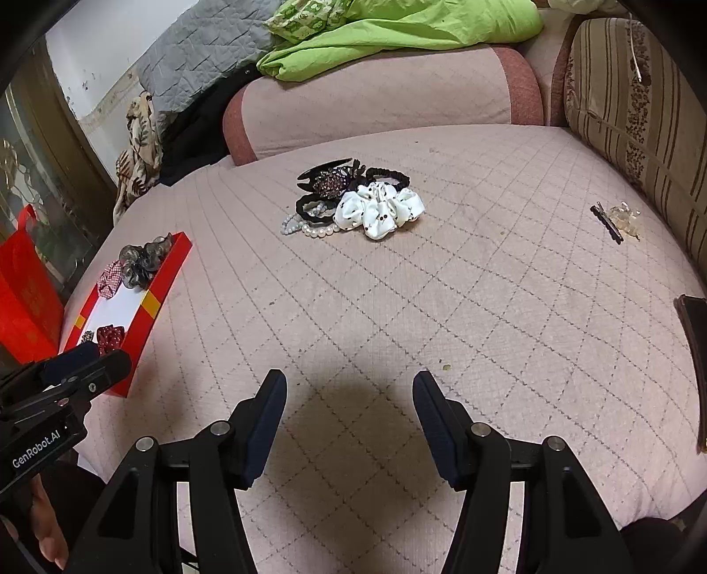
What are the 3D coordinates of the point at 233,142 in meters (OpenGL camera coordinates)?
(-0.299, 0.422, -0.567)

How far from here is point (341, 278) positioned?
0.249 m

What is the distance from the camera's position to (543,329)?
163 millimetres

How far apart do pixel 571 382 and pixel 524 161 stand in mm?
333

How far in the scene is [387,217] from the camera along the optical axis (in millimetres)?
254

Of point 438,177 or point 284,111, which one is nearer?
point 438,177

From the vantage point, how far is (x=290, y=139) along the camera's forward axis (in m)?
0.545

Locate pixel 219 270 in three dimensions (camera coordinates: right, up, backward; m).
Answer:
(-0.161, 0.043, -0.310)

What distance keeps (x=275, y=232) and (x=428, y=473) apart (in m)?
0.309

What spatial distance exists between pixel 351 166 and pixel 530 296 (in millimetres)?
251

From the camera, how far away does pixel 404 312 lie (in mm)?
209

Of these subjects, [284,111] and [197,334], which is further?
[284,111]

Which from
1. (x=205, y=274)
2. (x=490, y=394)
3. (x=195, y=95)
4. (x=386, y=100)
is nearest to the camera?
(x=490, y=394)

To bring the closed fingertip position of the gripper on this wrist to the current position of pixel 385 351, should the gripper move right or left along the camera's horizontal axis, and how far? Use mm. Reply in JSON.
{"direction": "right", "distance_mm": 25}

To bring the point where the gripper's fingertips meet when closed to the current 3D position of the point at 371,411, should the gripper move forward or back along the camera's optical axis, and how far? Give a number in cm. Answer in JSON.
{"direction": "forward", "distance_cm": 3.8}

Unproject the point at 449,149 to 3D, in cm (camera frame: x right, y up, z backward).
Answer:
(15.8, 24.5, -35.7)

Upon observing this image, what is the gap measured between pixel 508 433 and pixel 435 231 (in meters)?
0.198

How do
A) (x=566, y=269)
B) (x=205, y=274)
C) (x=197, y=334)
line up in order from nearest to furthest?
(x=566, y=269)
(x=197, y=334)
(x=205, y=274)

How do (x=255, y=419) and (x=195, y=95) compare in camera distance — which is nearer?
(x=255, y=419)

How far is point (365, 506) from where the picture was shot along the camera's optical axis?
13.0cm

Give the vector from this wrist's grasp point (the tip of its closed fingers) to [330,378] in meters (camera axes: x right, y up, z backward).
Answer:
(-0.015, -0.017, -0.061)

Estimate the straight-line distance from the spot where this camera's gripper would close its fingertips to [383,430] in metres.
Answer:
0.055

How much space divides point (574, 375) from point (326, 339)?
19.0cm

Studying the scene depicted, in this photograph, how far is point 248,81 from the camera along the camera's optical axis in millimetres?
522

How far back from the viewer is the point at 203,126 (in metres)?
0.561

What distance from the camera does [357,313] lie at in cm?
22.0
